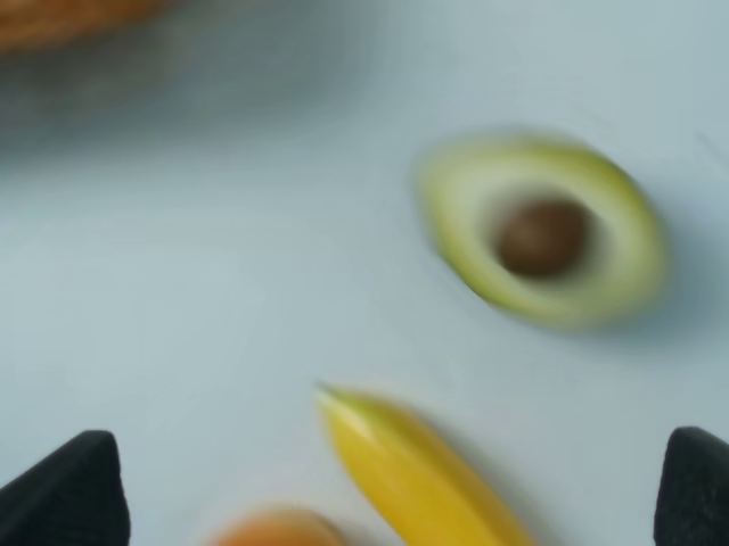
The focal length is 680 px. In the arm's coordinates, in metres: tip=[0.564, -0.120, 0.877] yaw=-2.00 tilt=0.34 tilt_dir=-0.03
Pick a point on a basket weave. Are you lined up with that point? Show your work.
Basket weave: at (31, 23)
Where the gripper would land: (426, 319)
Gap right in the image ≈ -0.148 m
Gap up in the image ≈ 0.116 m
Image right, in the arm's axes = (cos(yaw), sin(yaw)) = (cos(-2.00), sin(-2.00)) = (-0.416, -0.909)
Image up, in the arm's axes = (-sin(yaw), cos(yaw)) = (0.909, -0.416)
Move = gap right * image right + gap up * image up = -0.148 * (-0.416, -0.909) + 0.116 * (0.909, -0.416) = (0.167, 0.086) m
New position = tip + move = (0.564, -0.120) + (0.167, 0.086) = (0.731, -0.034) m
Length of the move = sqrt(0.167^2 + 0.086^2) = 0.188 m
Lined up (within 0.02 m)? 0.188 >= 0.02, so no
